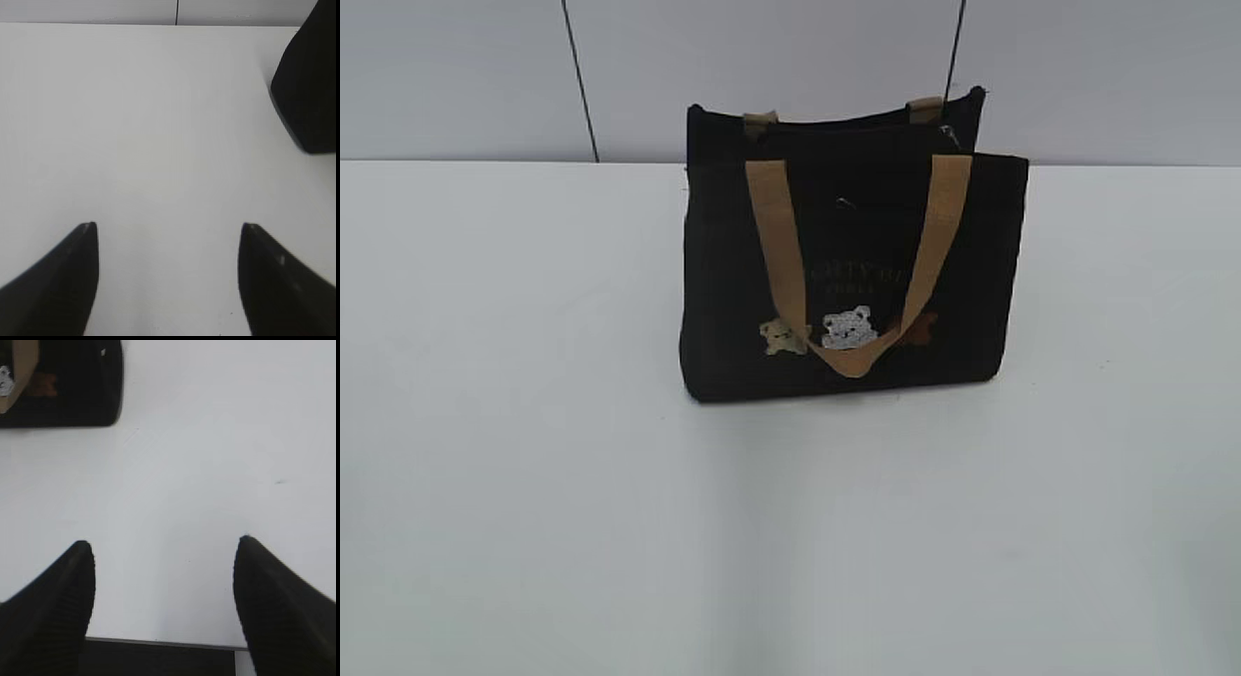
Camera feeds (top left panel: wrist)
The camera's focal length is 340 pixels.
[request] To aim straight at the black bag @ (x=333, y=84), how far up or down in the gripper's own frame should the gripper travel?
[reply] 0.5 inches up
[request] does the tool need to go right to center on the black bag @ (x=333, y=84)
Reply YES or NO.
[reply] YES
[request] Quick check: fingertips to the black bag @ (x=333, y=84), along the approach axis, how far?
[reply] 10.4 inches
